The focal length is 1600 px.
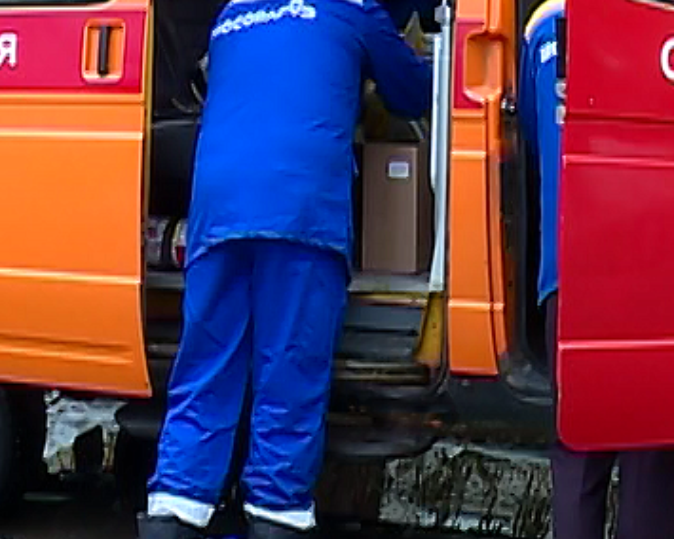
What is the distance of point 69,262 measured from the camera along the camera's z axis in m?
4.75

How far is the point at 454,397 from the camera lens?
443 cm

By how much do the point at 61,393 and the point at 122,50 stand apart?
1307 mm

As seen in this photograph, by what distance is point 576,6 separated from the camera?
3695 mm

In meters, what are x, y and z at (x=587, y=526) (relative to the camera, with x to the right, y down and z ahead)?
(0.65, 0.67, 4.13)

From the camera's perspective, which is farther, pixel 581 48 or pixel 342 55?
pixel 342 55

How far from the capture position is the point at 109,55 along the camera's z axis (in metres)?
4.68

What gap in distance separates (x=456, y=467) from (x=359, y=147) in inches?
61.6

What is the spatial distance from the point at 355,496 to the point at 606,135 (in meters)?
2.41

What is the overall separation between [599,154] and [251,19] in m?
1.22

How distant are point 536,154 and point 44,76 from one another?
1495 mm

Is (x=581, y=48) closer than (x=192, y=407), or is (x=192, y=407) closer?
(x=581, y=48)

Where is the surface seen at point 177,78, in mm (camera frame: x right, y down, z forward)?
(-528, -634, 5391)

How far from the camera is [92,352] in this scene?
4.81 meters

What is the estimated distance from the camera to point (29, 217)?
15.8ft

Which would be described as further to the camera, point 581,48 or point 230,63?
point 230,63

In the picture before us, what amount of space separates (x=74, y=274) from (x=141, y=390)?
0.39m

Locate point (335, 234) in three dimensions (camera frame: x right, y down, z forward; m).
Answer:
(0.00, -0.10, 4.37)

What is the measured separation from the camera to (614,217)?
12.4 feet

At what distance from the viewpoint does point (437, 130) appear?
430 centimetres

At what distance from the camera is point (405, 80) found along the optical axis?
15.0ft
